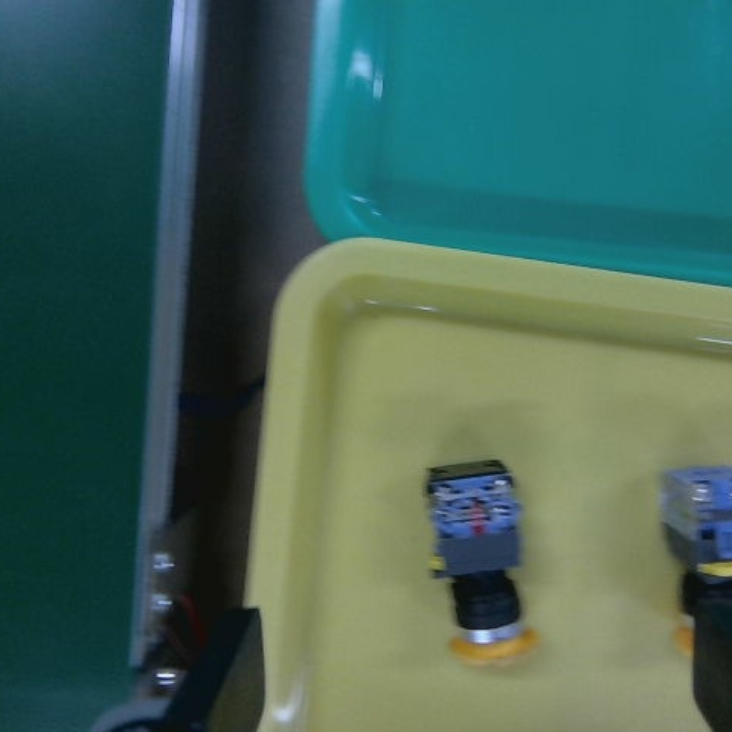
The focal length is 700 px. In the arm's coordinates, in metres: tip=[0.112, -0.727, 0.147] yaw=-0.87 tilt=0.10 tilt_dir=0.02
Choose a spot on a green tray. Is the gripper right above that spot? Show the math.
Green tray: at (719, 144)
Where the gripper would land: (435, 509)
Offset right in the picture ~ 0.125 m
Offset up in the picture ~ 0.150 m
Picture right, in the arm's axes = (cos(yaw), sin(yaw)) = (cos(-0.87), sin(-0.87)) = (0.645, -0.764)
Picture up, in the arm's axes = (-sin(yaw), cos(yaw)) = (0.764, 0.645)
Move = offset right * picture right + offset up * picture up = 0.125 * (0.645, -0.764) + 0.150 * (0.764, 0.645) = (0.195, 0.001) m
New position = tip + move = (0.112, -0.727) + (0.195, 0.001) = (0.307, -0.726) m
Length of the move = sqrt(0.195**2 + 0.001**2) = 0.195 m
Lined up (within 0.02 m)? 0.195 >= 0.02, so no
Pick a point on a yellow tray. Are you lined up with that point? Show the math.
Yellow tray: at (421, 357)
Where the gripper would land: (435, 509)
Offset right in the picture ~ -0.004 m
Offset up in the picture ~ 0.061 m
Picture right, in the arm's axes = (cos(yaw), sin(yaw)) = (cos(-0.87), sin(-0.87)) = (0.645, -0.764)
Picture up, in the arm's axes = (-sin(yaw), cos(yaw)) = (0.764, 0.645)
Move = offset right * picture right + offset up * picture up = -0.004 * (0.645, -0.764) + 0.061 * (0.764, 0.645) = (0.044, 0.042) m
New position = tip + move = (0.112, -0.727) + (0.044, 0.042) = (0.156, -0.685) m
Length of the move = sqrt(0.044**2 + 0.042**2) = 0.061 m
Lined up (within 0.02 m)? 0.061 >= 0.02, so no
